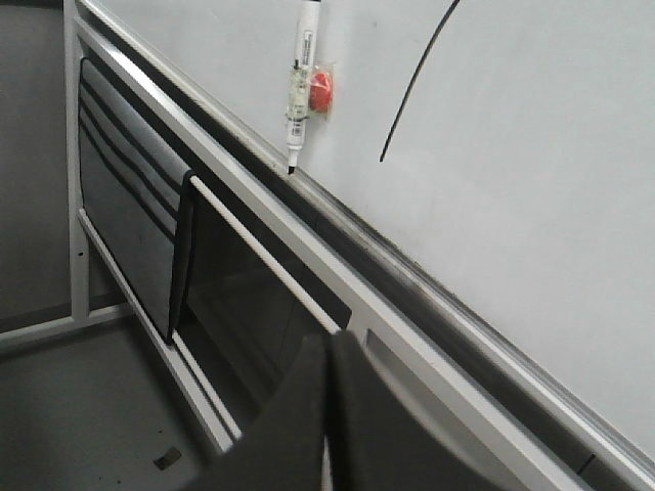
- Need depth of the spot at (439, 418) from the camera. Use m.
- 0.364 meters
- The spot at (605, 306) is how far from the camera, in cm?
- 25.4 centimeters
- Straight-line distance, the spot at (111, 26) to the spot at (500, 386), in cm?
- 67.6 centimeters
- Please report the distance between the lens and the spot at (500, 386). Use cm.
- 31.4 centimeters
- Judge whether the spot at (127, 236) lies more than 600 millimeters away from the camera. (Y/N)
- Y
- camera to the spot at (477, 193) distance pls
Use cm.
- 29.9 centimeters
